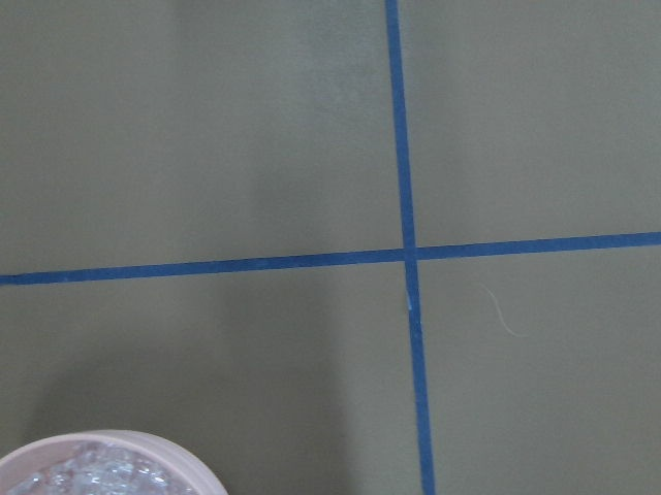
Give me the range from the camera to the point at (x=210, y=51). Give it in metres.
About 0.413 m.

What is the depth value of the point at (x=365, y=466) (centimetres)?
About 37.2 cm.

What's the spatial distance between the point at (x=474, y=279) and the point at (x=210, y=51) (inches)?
About 11.6 in.

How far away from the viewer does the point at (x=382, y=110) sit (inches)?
About 15.6 in.

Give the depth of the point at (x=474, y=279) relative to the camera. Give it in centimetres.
About 37.8 cm.

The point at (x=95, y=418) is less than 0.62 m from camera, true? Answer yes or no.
Yes.

